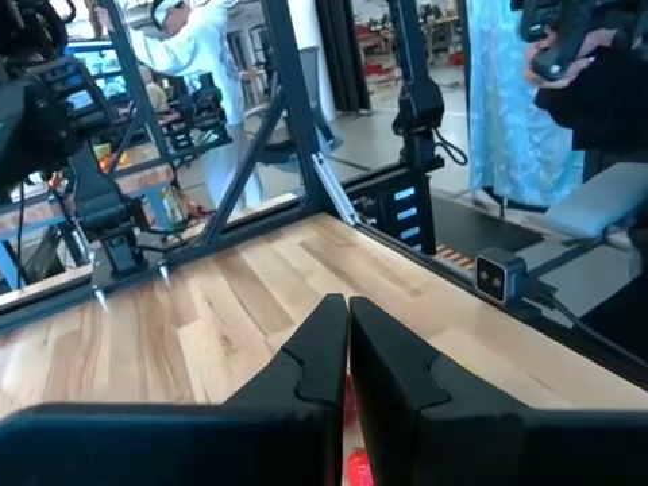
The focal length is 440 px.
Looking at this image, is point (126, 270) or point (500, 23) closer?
point (126, 270)

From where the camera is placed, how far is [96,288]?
2.265 ft

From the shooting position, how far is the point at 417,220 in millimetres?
901

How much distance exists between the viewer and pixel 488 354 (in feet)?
1.332

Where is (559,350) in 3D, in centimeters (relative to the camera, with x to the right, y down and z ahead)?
(20.8, 9.5, 39.2)

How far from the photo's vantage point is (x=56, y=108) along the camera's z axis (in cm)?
29.2

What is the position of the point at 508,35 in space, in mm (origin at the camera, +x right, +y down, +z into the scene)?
(851, -961, 2056)

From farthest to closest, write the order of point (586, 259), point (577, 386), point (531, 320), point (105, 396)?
point (586, 259), point (105, 396), point (531, 320), point (577, 386)

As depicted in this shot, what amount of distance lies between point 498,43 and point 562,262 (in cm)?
106.2

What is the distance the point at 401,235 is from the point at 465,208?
6.397 feet

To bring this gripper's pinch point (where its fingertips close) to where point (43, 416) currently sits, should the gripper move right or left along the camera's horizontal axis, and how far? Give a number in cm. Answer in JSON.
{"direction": "left", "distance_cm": 2.8}

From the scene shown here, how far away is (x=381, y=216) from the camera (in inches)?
34.19

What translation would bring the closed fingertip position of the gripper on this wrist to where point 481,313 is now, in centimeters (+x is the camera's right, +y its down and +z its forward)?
(15.8, 5.4, 35.2)

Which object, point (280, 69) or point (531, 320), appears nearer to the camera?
point (531, 320)

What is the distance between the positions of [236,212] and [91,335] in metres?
0.358

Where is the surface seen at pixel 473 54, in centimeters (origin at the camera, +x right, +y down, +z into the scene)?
(76.5, -97.0, 228.1)

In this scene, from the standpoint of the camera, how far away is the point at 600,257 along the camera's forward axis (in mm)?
1944

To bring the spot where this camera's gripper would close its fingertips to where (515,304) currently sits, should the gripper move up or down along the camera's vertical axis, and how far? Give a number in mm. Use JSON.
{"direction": "down", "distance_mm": 43}

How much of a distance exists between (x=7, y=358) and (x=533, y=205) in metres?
2.342

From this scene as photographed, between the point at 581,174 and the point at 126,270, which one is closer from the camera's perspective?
the point at 126,270

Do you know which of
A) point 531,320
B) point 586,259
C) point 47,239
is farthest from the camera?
point 47,239

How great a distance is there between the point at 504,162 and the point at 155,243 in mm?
2057

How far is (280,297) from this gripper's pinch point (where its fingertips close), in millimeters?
480

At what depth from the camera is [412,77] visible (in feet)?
2.609

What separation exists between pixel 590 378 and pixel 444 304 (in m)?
0.161

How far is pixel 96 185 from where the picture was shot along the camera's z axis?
65.5 cm

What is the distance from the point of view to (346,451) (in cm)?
34.2
